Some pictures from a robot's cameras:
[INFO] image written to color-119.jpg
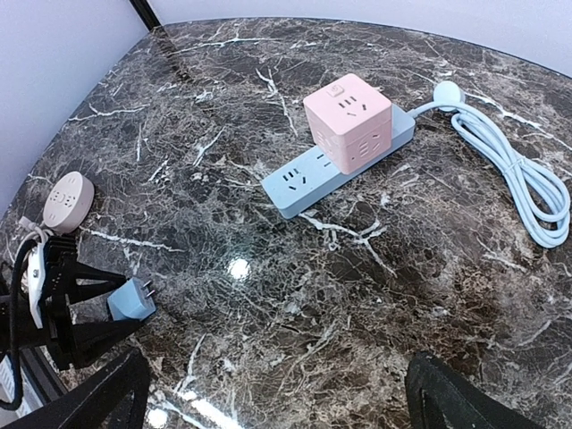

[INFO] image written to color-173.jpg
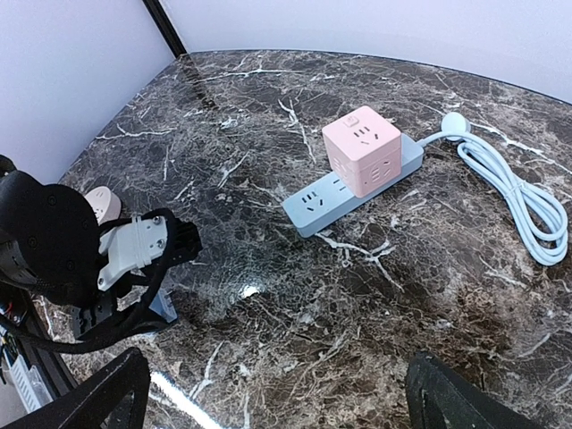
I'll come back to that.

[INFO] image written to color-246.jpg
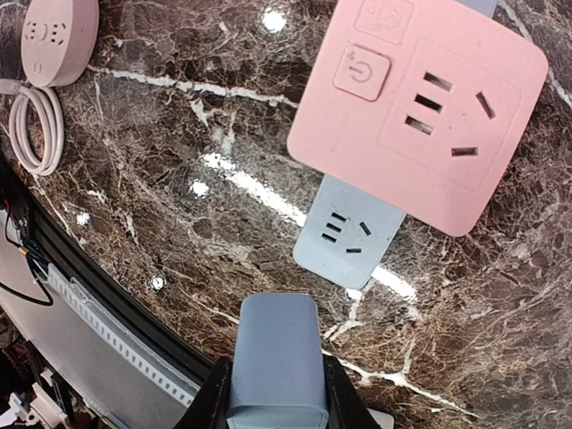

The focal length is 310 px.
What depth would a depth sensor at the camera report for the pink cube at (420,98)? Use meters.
0.068 metres
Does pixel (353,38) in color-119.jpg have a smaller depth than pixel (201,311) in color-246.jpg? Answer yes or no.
no
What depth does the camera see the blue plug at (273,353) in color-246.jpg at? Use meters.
0.080 metres
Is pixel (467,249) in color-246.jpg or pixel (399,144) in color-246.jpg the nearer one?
pixel (399,144) in color-246.jpg
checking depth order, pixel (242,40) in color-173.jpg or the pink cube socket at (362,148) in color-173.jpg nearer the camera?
the pink cube socket at (362,148) in color-173.jpg
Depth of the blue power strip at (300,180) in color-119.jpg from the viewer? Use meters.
0.296 metres
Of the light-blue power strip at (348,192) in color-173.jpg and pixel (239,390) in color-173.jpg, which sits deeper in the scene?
the light-blue power strip at (348,192) in color-173.jpg
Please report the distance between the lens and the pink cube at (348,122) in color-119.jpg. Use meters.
0.237 metres
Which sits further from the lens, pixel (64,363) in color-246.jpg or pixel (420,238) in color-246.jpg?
pixel (64,363) in color-246.jpg
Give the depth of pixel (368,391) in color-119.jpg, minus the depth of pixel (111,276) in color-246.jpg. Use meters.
-0.066 metres
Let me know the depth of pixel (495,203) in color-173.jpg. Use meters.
0.285 metres
